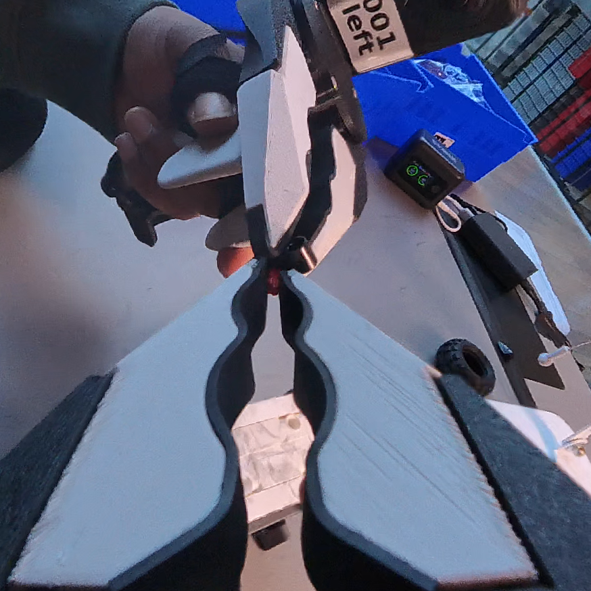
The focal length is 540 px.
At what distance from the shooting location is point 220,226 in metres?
0.220

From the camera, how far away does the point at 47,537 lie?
0.216 feet

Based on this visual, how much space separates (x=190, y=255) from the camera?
372mm

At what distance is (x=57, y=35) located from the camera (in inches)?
10.45

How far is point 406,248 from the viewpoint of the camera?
22.94 inches

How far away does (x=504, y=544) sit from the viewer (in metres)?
0.067

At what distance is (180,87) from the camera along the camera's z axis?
0.207m

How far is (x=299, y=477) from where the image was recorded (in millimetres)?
199

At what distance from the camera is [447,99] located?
68.7cm
